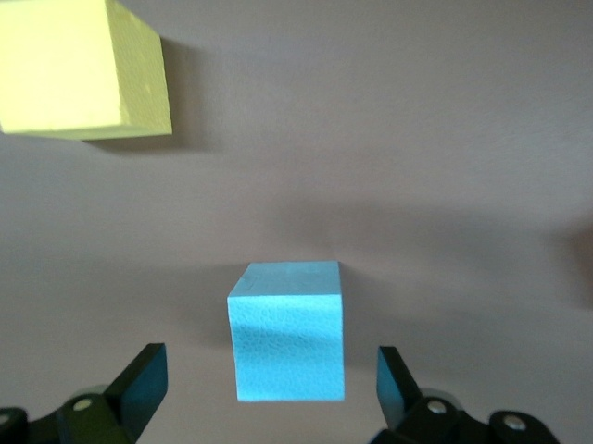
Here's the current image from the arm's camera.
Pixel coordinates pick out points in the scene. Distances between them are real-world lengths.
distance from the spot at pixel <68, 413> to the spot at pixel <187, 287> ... 0.150 m
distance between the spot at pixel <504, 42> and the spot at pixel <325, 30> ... 0.107 m
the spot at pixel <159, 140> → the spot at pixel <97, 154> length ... 0.044 m
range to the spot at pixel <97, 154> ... 0.236 m
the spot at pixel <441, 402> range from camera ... 0.104 m
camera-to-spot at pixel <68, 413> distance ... 0.100 m
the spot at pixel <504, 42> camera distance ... 0.212 m
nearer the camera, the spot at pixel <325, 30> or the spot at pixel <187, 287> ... the spot at pixel <325, 30>
